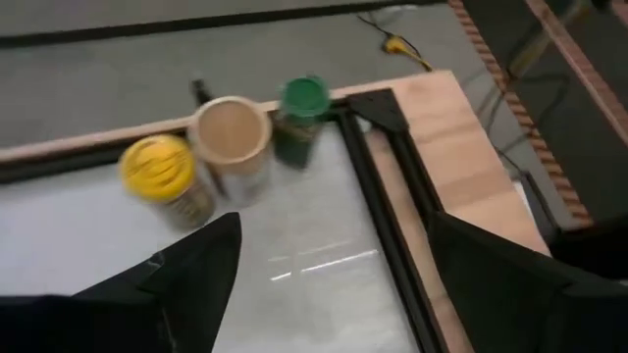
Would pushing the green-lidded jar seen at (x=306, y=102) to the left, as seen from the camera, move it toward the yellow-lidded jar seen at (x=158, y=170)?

Yes.

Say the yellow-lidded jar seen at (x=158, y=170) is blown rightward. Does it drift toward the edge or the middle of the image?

The middle.

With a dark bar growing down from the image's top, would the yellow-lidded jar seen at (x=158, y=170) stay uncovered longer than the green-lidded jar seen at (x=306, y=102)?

Yes.

